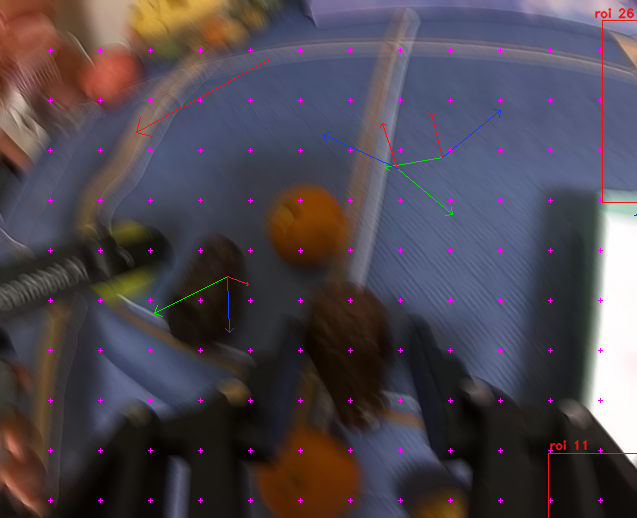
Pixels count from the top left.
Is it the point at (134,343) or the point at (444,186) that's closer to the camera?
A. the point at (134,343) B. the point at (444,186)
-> B. the point at (444,186)
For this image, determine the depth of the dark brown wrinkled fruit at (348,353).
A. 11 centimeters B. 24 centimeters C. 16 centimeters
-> A. 11 centimeters
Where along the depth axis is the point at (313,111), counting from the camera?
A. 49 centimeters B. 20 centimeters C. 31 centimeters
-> B. 20 centimeters
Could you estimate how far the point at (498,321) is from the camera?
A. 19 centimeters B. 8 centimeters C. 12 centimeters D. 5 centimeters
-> C. 12 centimeters
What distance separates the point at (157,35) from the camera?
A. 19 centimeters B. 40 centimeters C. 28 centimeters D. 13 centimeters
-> C. 28 centimeters
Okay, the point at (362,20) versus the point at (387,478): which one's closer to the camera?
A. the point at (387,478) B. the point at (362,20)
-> A. the point at (387,478)
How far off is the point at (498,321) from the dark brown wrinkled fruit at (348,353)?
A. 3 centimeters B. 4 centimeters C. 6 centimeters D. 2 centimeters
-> C. 6 centimeters
